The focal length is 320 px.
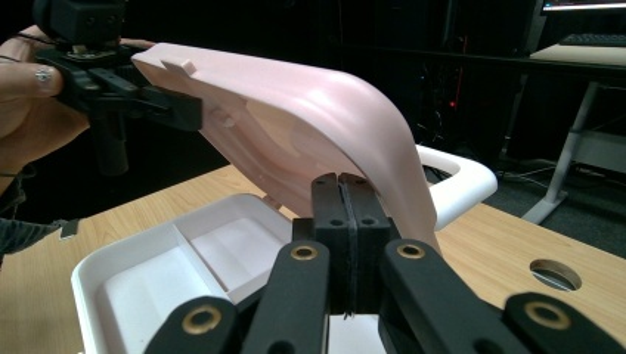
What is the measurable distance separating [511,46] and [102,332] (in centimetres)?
193.8

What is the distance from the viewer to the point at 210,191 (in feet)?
1.905

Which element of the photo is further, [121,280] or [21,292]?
[21,292]

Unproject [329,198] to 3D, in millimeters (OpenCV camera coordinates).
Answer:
(5, 6, 95)

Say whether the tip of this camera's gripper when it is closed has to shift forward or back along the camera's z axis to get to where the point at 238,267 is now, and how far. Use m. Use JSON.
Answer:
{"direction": "forward", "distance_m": 0.149}

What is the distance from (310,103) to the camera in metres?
0.092

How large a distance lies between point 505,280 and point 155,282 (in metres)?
0.369

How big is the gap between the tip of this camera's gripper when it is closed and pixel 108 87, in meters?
0.198

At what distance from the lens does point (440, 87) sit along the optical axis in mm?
1902

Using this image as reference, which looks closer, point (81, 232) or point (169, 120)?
point (169, 120)

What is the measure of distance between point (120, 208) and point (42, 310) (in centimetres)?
20.4

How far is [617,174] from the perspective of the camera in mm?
1615

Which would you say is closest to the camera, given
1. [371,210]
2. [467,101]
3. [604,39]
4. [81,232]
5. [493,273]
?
[371,210]

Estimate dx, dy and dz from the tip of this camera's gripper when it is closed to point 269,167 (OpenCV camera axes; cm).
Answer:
(-4.6, -1.4, 16.3)

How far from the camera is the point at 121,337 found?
8.41 inches

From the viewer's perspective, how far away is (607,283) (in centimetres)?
35.7

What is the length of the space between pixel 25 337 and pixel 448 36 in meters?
2.023

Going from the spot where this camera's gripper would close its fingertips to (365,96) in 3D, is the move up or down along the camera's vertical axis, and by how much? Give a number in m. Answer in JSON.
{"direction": "up", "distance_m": 0.030}

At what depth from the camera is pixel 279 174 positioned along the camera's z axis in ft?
0.901

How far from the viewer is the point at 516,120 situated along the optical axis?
1.815 metres

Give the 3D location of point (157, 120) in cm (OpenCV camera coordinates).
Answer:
(-11.0, -4.0, 22.7)

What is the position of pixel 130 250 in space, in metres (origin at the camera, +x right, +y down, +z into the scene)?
(-0.150, 0.061, 0.264)

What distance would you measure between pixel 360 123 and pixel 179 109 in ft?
0.554

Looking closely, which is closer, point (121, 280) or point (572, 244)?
point (121, 280)

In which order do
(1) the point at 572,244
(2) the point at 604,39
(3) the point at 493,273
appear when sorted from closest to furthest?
1. (3) the point at 493,273
2. (1) the point at 572,244
3. (2) the point at 604,39

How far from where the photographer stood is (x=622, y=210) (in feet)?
4.837

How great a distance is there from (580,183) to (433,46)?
1078 millimetres
